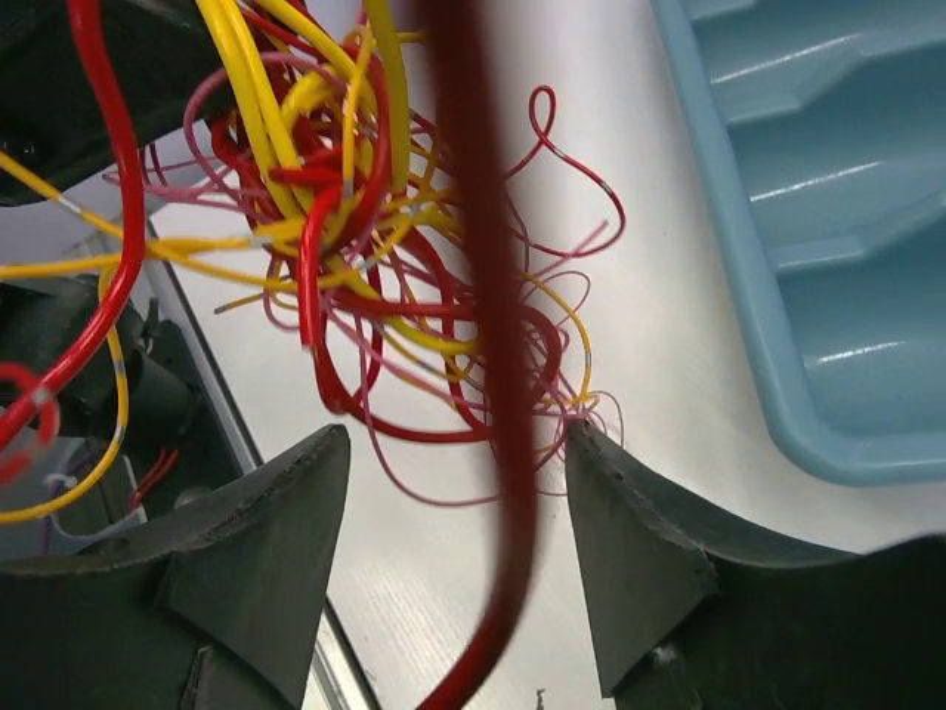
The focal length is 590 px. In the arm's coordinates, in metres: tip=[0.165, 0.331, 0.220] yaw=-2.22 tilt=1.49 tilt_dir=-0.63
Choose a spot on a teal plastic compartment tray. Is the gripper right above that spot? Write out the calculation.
Teal plastic compartment tray: at (813, 99)
Going straight down, the gripper lands at: (570, 603)
Gap right in the image ≈ 0.190 m
Gap up in the image ≈ 0.264 m
Image right, in the arm's axes = (cos(yaw), sin(yaw)) = (cos(-2.22), sin(-2.22)) = (-0.605, -0.797)
Image up, in the arm's axes = (-sin(yaw), cos(yaw)) = (0.797, -0.605)
Move = gap right × image right + gap up × image up = 0.190 × (-0.605, -0.797) + 0.264 × (0.797, -0.605) = (0.095, -0.311) m
Goal = tip + move = (0.165, 0.331) + (0.095, -0.311) = (0.260, 0.020) m
Length of the move = √(0.095² + (-0.311)²) = 0.325 m
Lined up (within 0.02 m)? 0.325 ≥ 0.02, so no
